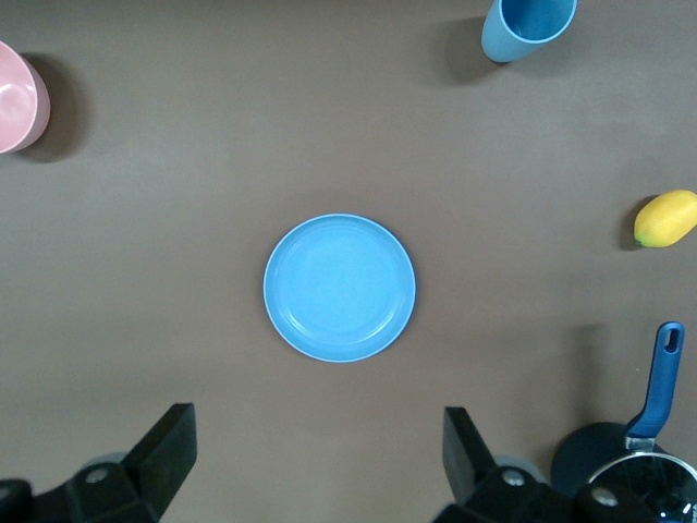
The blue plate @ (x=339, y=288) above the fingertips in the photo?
Yes.

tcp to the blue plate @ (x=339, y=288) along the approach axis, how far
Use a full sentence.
For the fingertips to be even with the blue plate @ (x=339, y=288), the arm must advance 40.0 centimeters.

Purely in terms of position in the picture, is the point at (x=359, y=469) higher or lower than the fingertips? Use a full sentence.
The point at (x=359, y=469) is lower in the picture.

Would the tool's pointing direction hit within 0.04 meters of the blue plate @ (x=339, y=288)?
yes

